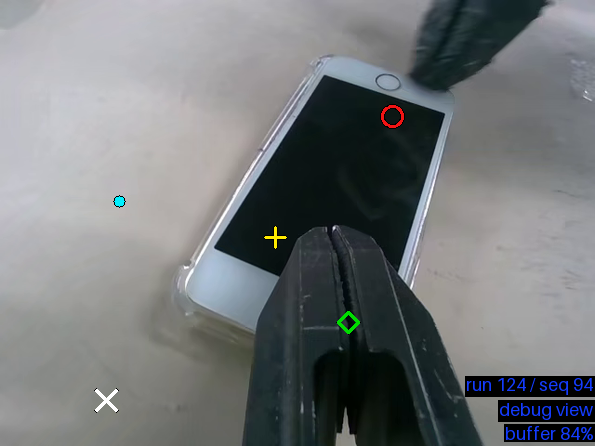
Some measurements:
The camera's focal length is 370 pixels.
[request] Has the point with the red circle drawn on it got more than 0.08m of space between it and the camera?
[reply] yes
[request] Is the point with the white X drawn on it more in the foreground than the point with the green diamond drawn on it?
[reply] no
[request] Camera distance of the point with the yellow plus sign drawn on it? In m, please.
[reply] 0.106
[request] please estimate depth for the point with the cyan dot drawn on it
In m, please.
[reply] 0.120
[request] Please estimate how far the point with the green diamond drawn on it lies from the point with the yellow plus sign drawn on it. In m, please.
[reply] 0.048
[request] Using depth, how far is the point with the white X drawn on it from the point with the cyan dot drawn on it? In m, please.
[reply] 0.060
